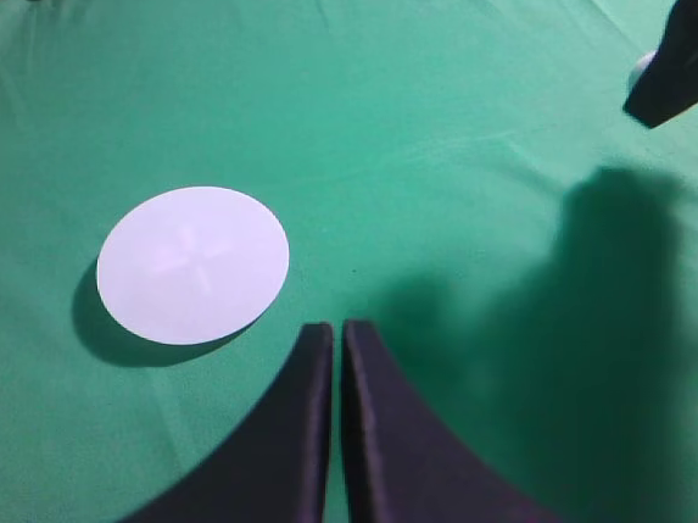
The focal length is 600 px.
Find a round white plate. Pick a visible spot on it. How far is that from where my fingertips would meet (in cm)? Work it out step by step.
Where the fingertips would meet: at (340, 367), depth: about 12.0 cm
Round white plate: at (191, 266), depth: about 37.7 cm
Forward = object depth - fingertip depth = 37.7 - 12.0 = 25.7 cm
Right of the fingertips: about -8.9 cm
Down from the fingertips: about 0.4 cm
Distance = sqrt(forward^2 + right^2 + down^2) = sqrt(25.7^2 + (-8.9)^2 + 0.4^2) = 27.2 cm
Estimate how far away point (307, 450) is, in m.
0.074
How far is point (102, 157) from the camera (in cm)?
46.1
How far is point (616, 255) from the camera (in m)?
0.355
